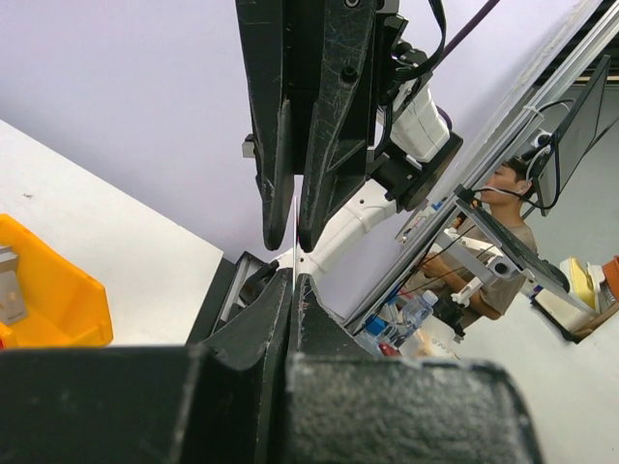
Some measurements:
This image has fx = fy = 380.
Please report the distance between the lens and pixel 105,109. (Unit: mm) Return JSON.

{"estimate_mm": 763}

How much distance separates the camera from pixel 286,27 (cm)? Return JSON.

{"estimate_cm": 17.6}

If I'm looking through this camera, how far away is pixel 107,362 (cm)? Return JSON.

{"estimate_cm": 3.2}

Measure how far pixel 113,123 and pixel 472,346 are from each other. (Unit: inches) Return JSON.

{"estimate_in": 113.7}

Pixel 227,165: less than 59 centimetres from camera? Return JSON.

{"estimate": false}

